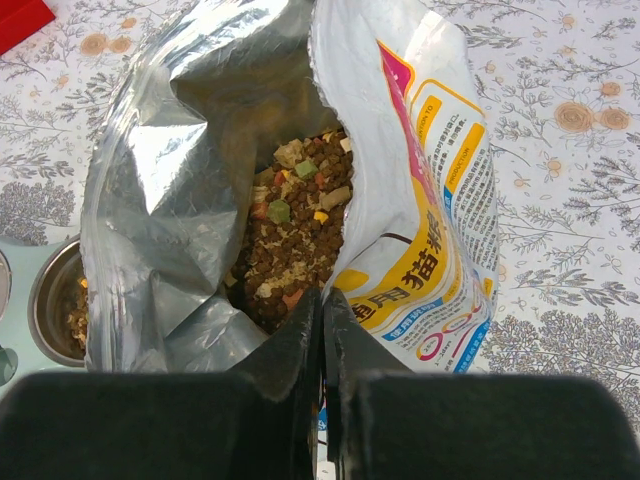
Q: pixel (555, 234) vs pixel (42, 182), which is further away
A: pixel (42, 182)
Q: What is the depth value of pixel (1, 420) (inches)? Digits only.
A: 1.3
Q: Say which is more distant from the camera: pixel (216, 219) or pixel (65, 167).
A: pixel (65, 167)
